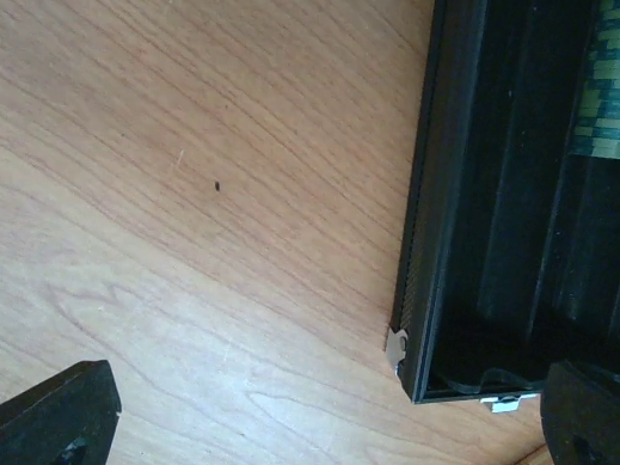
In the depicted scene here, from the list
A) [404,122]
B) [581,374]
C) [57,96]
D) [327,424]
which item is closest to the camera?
[581,374]

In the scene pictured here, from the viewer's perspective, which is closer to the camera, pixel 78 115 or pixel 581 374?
pixel 581 374

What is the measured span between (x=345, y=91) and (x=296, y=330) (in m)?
0.096

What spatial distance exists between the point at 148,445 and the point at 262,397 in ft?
0.157

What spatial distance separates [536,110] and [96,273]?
175mm

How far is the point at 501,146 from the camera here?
184 mm

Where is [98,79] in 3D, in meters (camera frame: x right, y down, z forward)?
(-0.068, -0.049, 0.151)

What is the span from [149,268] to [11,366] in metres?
0.059

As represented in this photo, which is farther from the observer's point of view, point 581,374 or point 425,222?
point 425,222

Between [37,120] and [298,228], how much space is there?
94 mm

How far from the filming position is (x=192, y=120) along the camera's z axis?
161 millimetres

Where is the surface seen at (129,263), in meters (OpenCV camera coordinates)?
(-0.064, 0.011, 0.169)

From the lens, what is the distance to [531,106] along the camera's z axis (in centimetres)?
17.8

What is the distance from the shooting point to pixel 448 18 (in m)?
0.156

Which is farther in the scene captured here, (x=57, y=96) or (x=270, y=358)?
(x=270, y=358)

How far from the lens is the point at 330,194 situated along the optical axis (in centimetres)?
17.9

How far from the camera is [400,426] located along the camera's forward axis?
216 millimetres

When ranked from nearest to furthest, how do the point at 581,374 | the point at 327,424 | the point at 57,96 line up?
the point at 581,374, the point at 57,96, the point at 327,424

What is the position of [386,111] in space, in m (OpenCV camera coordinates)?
(0.029, -0.046, 0.176)

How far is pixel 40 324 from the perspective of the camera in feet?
0.547

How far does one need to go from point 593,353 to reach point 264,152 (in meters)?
0.159

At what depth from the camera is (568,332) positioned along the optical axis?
20.1cm

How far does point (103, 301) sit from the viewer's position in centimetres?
17.0
